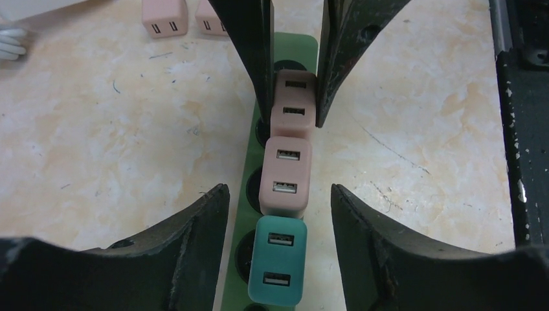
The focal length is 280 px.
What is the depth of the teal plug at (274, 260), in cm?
13.5
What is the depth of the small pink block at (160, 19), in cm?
27.4
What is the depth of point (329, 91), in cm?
14.6
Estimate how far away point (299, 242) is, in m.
0.136
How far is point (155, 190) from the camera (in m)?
0.232
